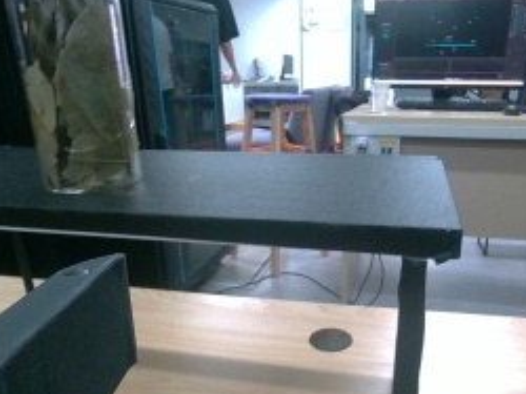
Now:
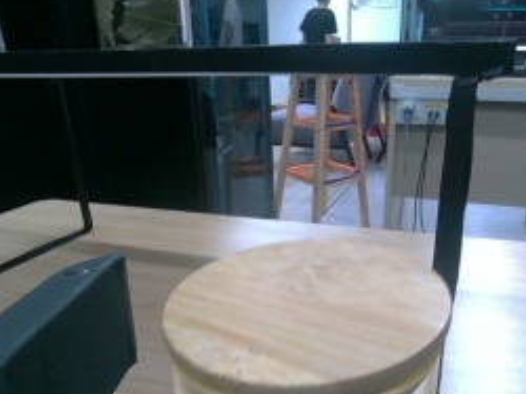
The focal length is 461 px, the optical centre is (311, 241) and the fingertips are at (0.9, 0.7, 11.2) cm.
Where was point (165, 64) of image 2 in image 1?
[115, 227]
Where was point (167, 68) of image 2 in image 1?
[117, 230]
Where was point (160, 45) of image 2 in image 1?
[109, 187]
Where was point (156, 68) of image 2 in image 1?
[106, 229]
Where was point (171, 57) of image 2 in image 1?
[122, 221]
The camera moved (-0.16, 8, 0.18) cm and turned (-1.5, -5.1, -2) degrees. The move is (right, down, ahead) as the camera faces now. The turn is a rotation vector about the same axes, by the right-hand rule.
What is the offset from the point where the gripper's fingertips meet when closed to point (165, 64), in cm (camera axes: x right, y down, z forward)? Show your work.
Match in image 1: (115, 227)
Lens distortion: small
With the camera's turn undone = (115, 227) rotated by (1.5, 5.1, 2) degrees = (162, 210)
Shift in y = 210 - 64 = 146 px
Pixels from centre = 210 - 241 = -31 px
Depth = (focal length * move down - pixels from centre * move ahead) / shift = (461 * 8 - (-31) * 0.18) / 146 = (3688 - (-5.58)) / 146 = 3693.58 / 146 = 25.3 cm
Right of the camera = (x - centre x) * depth / focal length = (165 - 311) * 25.3 / 461 = -8.0 cm
Down from the camera = (y - centre y) * depth / focal length = (64 - 241) * 25.3 / 461 = -9.7 cm
From the fingertips = (right, down, depth) - fingertips = (-8.0, -9.7, 25.3) - (0.9, 0.7, 11.2) = (-8.9, -10.4, 14.1) cm
Between the fingers? no
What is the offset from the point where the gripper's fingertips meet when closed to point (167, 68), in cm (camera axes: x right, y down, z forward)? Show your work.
Match in image 1: (117, 230)
Lens distortion: small
With the camera's turn undone = (117, 230) rotated by (1.5, 5.1, 2) degrees = (164, 213)
Shift in y = 213 - 68 = 145 px
Pixels from centre = 213 - 241 = -28 px
Depth = (focal length * move down - pixels from centre * move ahead) / shift = (461 * 8 - (-28) * 0.18) / 145 = (3688 - (-5.04)) / 145 = 3693.04 / 145 = 25.5 cm
Right of the camera = (x - centre x) * depth / focal length = (167 - 311) * 25.5 / 461 = -8.0 cm
Down from the camera = (y - centre y) * depth / focal length = (68 - 241) * 25.5 / 461 = -9.6 cm
From the fingertips = (right, down, depth) - fingertips = (-8.0, -9.6, 25.5) - (0.9, 0.7, 11.2) = (-8.9, -10.3, 14.3) cm
Between the fingers? no
